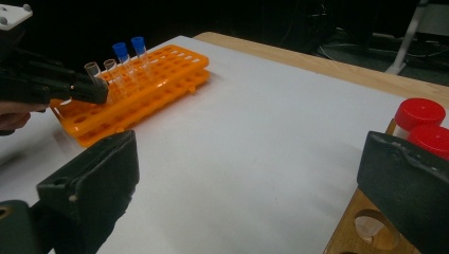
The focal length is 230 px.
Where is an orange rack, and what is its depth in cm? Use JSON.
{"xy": [91, 121], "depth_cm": 30.1}
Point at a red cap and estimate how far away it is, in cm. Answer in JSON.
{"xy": [419, 111], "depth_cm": 12.8}
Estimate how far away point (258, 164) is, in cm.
27.6
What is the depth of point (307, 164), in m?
0.267
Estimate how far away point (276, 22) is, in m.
1.499
